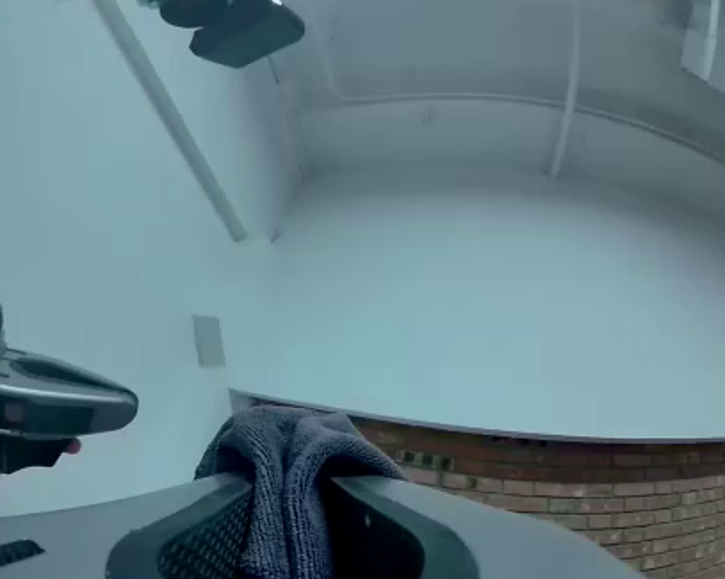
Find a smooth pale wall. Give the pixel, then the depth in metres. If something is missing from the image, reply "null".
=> column 513, row 294, 1.165 metres
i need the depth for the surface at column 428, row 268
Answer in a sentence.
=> As far as I can tell, the surface at column 428, row 268 is 1.332 metres from the camera.
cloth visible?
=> yes
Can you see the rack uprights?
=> no
